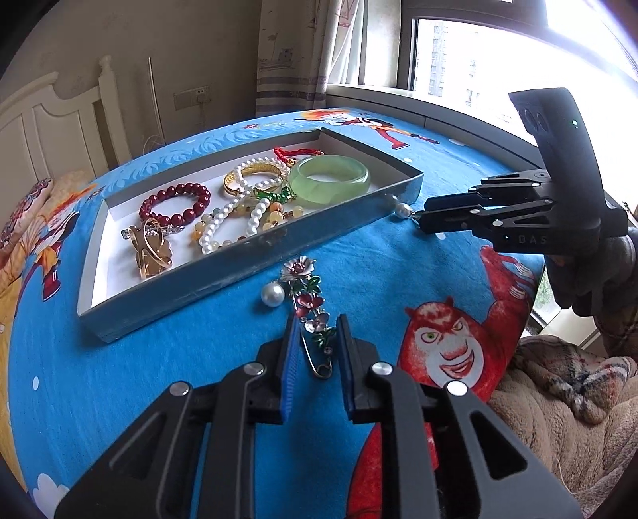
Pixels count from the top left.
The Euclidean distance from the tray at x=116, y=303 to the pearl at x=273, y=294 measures 0.095 meters.
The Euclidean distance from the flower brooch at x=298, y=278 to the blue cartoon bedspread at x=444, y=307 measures 0.094 meters.
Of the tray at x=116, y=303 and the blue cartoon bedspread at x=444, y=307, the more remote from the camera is the blue cartoon bedspread.
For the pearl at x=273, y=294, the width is 0.014 meters.
